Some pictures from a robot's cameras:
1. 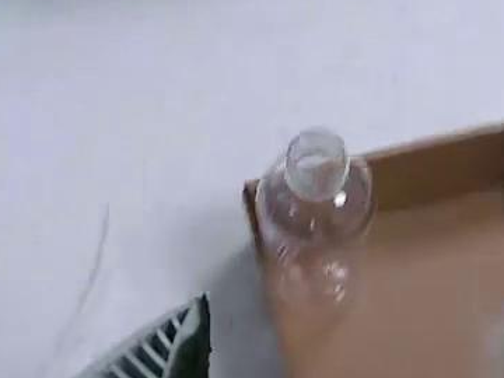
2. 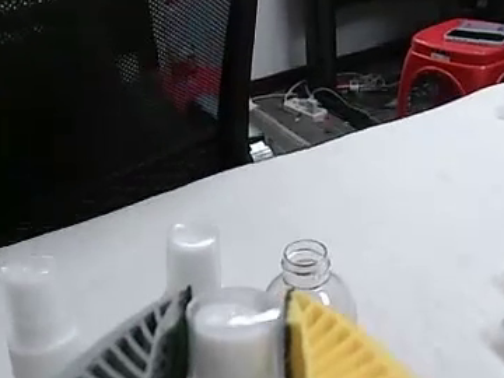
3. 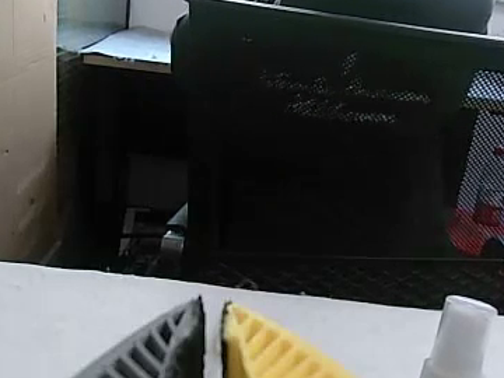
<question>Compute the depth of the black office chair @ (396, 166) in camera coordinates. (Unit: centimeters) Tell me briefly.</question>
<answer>It's about 69.1 cm away.</answer>
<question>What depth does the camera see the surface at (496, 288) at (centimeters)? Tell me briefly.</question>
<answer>The surface at (496, 288) sits about 76.8 cm away.</answer>
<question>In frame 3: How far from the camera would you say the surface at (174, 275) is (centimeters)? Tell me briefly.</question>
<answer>That's 79.4 cm.</answer>
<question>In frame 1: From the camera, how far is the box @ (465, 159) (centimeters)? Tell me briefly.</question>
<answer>27.5 cm or so.</answer>
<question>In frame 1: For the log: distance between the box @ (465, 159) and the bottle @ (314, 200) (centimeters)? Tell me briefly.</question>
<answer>The distance is about 10.5 cm.</answer>
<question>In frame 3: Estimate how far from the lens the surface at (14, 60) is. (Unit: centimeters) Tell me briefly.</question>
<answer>That's 119.4 cm.</answer>
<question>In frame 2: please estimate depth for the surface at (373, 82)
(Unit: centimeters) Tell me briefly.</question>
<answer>Looks like 234.3 cm.</answer>
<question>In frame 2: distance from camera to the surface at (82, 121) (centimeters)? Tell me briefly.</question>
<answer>Around 66.8 cm.</answer>
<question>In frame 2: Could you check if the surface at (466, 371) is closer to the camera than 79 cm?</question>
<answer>Yes</answer>
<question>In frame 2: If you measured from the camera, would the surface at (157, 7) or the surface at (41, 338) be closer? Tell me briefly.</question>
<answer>That would be the surface at (41, 338).</answer>
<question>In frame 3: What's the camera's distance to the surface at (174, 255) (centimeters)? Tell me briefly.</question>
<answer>It's roughly 79.1 cm from the lens.</answer>
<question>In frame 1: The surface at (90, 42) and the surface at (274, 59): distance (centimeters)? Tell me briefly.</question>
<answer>Straight line: 10.7 cm.</answer>
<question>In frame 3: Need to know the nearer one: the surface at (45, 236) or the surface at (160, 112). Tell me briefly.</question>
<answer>Pretty sure it's the surface at (45, 236).</answer>
